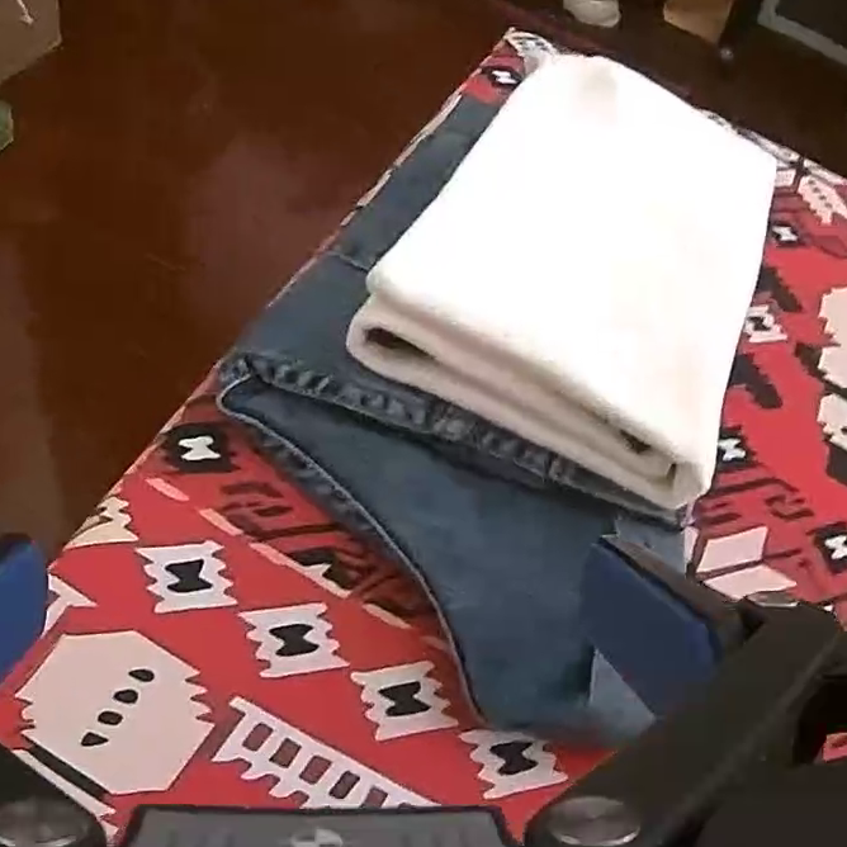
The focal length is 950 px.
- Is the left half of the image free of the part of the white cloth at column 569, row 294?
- yes
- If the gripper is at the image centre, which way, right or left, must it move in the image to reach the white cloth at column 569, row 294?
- right
